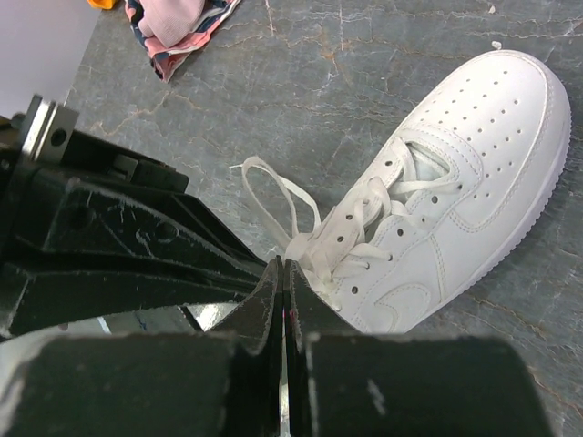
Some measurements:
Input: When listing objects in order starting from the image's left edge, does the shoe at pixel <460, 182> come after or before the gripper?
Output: After
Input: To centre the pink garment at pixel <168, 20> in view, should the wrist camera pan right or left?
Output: Left
